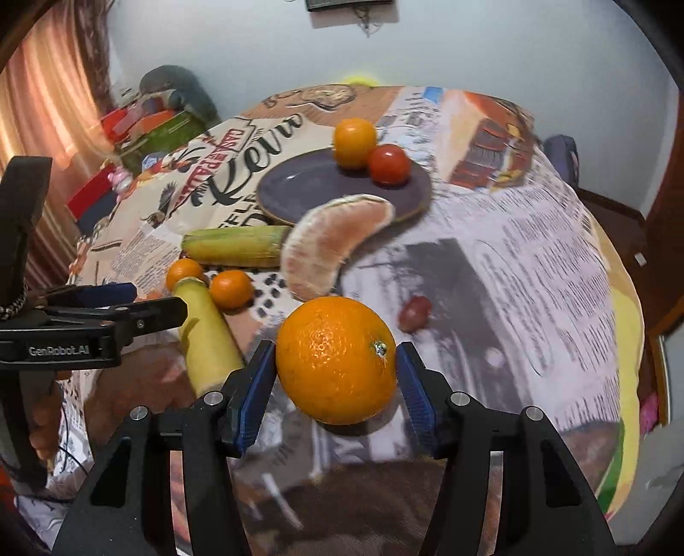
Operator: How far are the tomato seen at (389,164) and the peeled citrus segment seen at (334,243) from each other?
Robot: ~5.3 in
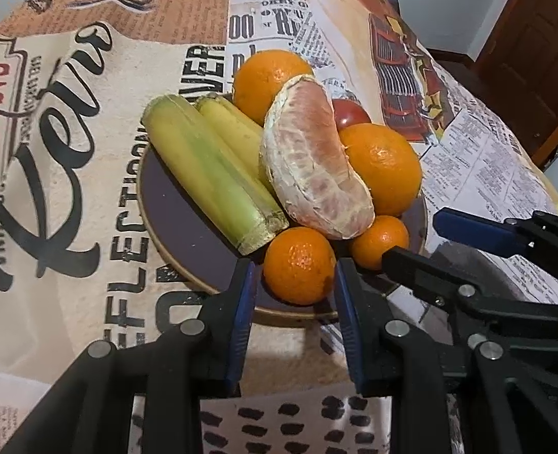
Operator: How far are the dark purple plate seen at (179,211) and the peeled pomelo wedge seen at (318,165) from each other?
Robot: ~3.2 in
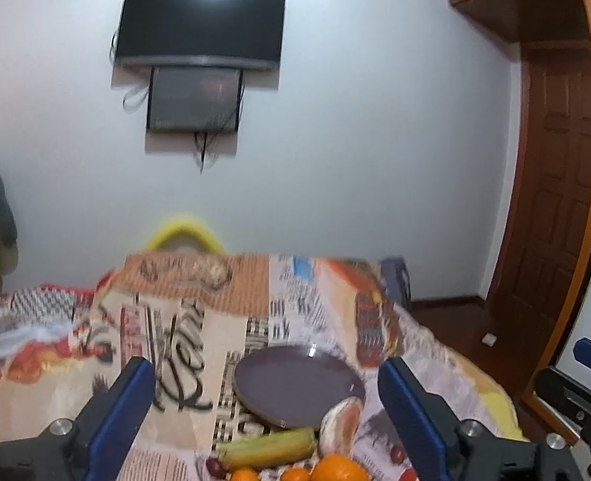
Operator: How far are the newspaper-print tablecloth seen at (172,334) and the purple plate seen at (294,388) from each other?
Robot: ~8.6 in
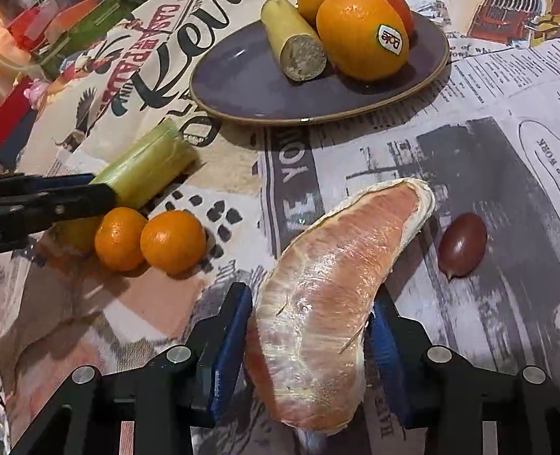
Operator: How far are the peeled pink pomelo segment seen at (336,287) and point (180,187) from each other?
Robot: ~5.4 in
